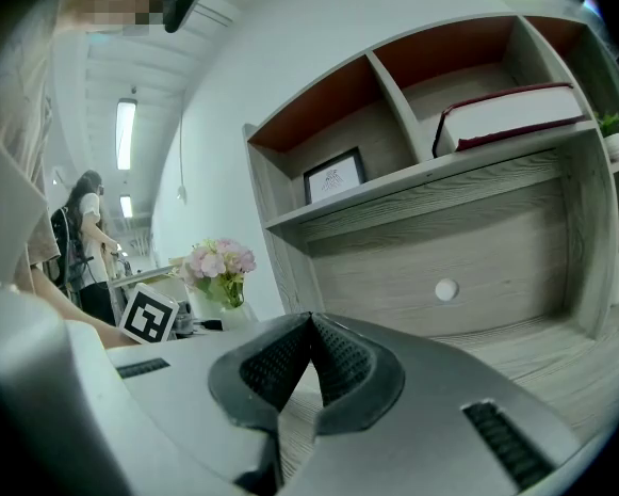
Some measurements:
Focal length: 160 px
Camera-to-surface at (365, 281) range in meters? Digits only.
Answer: 0.361
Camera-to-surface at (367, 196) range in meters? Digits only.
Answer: 0.253
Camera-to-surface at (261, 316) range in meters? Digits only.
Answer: 0.659
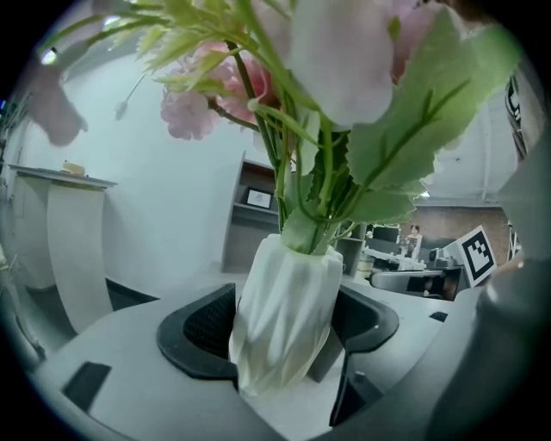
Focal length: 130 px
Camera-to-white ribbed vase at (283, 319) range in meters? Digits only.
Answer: 0.071
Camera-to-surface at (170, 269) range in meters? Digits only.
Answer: 0.614
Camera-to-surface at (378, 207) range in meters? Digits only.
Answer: 0.067
